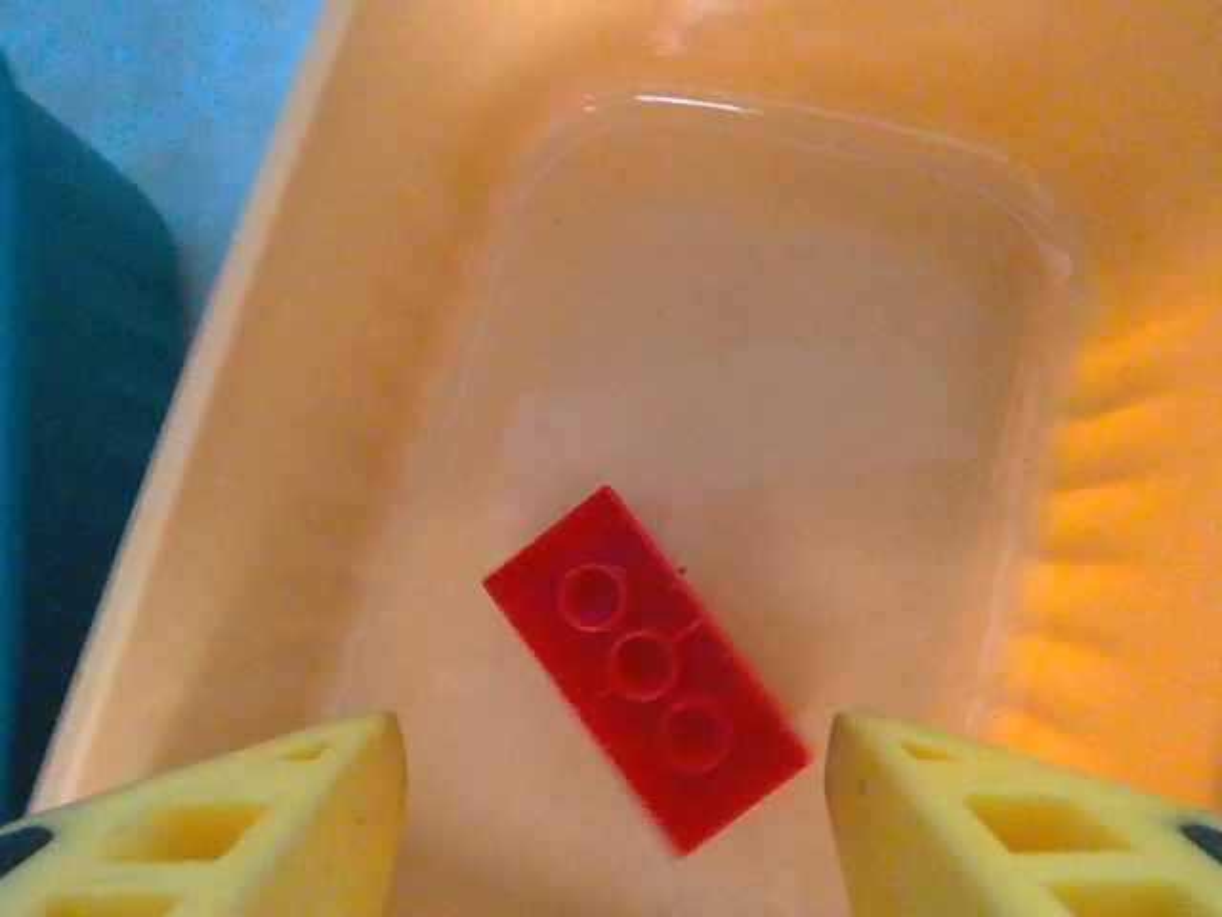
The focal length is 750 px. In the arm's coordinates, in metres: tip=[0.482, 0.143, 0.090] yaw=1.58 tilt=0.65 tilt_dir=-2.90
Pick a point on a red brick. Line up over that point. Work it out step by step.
Red brick: at (646, 665)
Spot straight below the gripper: (659, 699)
Error right in the picture ≈ -0.003 m
Error up in the picture ≈ 0.006 m
Picture right, in the arm's axes = (cos(yaw), sin(yaw)) = (cos(1.58), sin(1.58)) = (-0.009, 1.000)
Picture up, in the arm's axes = (-sin(yaw), cos(yaw)) = (-1.000, -0.009)
Move = error right × picture right + error up × picture up = -0.003 × (-0.009, 1.000) + 0.006 × (-1.000, -0.009) = (-0.006, -0.003) m
New position = tip + move = (0.482, 0.143) + (-0.006, -0.003) = (0.476, 0.140) m
Distance to move = √((-0.006)² + (-0.003)²) = 0.007 m
Lined up already (within 0.02 m)? 0.007 < 0.02, so yes
